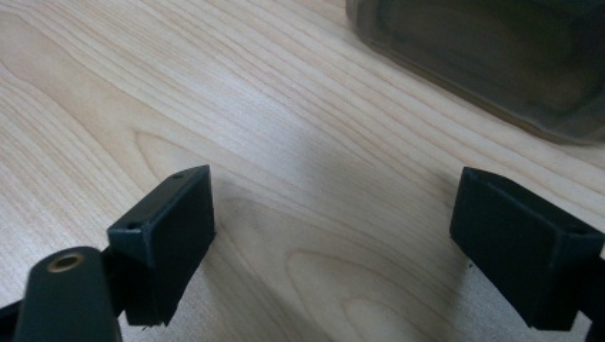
The camera sees the point at (474, 302) at a depth of 9.1 centimeters.
The distance from the camera to the point at (531, 77) is 11.1 centimeters.
The camera depth at the point at (424, 181) is 10.9 centimeters.
The camera is separated from the point at (561, 53) by 10.1 centimeters.
From where the picture was taken, the point at (67, 221) is about 10.3 centimeters away.
The distance between the lens and the point at (393, 143) is 11.7 centimeters.
As the crow flies, the point at (474, 302) to the point at (393, 143) is 5.8 centimeters.
The point at (424, 181) and the point at (298, 188) are 4.4 centimeters apart.
